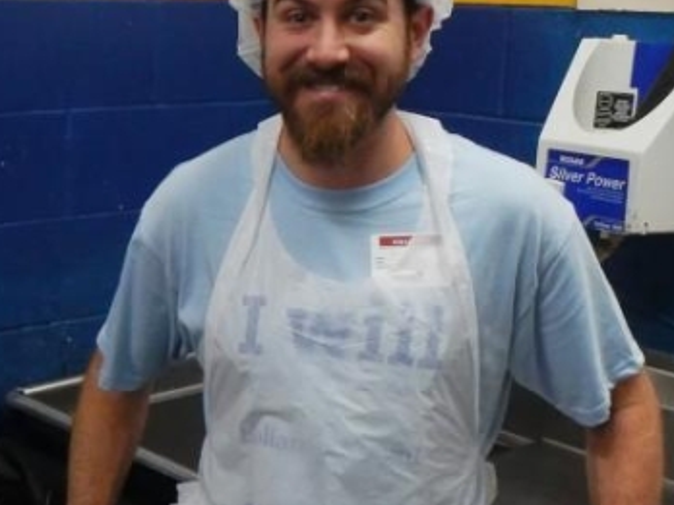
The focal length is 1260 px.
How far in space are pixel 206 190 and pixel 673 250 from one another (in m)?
0.87

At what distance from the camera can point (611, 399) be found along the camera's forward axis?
1.34 m

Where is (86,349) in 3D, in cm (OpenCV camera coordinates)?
(-44, 17, 216)

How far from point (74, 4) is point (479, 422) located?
3.53 ft

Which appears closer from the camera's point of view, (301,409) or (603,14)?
(301,409)

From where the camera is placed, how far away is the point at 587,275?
51.8 inches

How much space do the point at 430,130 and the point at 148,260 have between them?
0.34 meters

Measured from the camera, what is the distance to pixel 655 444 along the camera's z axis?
1342 millimetres

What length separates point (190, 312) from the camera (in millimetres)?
1382

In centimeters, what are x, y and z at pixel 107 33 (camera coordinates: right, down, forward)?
(-38, -36, 209)

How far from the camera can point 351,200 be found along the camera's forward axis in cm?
133

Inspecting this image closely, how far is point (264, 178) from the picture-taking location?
4.48 ft

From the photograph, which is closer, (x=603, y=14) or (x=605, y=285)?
(x=605, y=285)

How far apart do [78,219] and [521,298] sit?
1010 millimetres

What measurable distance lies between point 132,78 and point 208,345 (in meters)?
0.92

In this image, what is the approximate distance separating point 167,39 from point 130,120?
0.52 ft

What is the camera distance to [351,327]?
1.29 m

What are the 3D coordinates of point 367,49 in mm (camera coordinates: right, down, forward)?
(28, -202, 1289)

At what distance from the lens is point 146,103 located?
218 cm

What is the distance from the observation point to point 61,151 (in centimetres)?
206
